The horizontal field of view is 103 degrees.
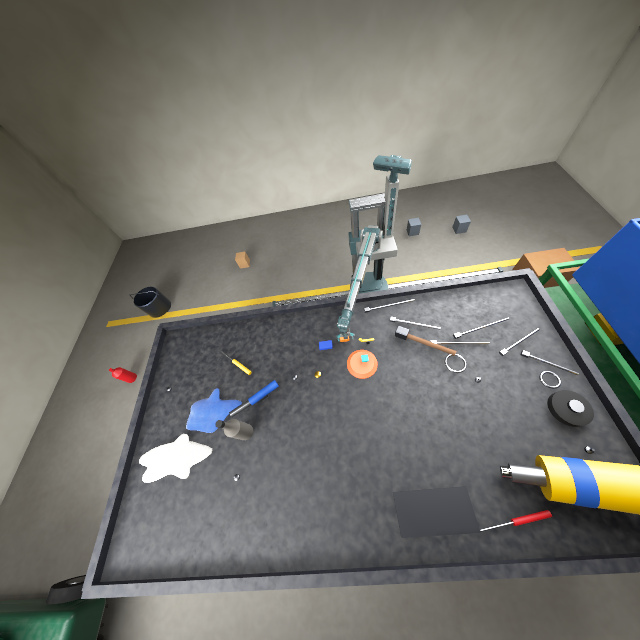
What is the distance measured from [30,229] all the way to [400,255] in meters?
4.678

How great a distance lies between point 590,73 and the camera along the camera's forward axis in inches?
118.27

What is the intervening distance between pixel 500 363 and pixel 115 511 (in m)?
2.653

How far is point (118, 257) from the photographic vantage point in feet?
14.066

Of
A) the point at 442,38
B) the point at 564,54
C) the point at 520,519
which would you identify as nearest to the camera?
the point at 520,519

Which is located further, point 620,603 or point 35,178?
point 35,178

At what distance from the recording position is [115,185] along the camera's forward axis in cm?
369.4

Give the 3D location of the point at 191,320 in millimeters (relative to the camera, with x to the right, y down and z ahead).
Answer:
(-1122, 4, 2218)

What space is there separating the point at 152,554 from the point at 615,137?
5.966 m

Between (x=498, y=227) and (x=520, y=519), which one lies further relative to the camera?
(x=498, y=227)

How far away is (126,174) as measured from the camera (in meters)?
3.576

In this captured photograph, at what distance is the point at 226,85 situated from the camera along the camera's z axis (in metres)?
2.850

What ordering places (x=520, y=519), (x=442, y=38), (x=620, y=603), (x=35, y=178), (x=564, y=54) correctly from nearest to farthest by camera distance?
(x=520, y=519) < (x=620, y=603) < (x=442, y=38) < (x=564, y=54) < (x=35, y=178)

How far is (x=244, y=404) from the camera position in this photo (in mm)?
1763

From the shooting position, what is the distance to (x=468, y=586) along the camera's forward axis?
180.2 centimetres

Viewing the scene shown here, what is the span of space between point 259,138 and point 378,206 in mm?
2263

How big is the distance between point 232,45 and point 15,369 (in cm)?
417.6

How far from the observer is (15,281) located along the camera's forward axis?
9.601ft

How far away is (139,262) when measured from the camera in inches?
162.96

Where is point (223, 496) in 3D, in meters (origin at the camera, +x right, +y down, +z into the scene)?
(-0.593, 1.085, 1.562)

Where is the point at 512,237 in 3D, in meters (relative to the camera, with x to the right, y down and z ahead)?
(2.484, -1.064, 3.277)

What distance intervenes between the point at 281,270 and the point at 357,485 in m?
2.788
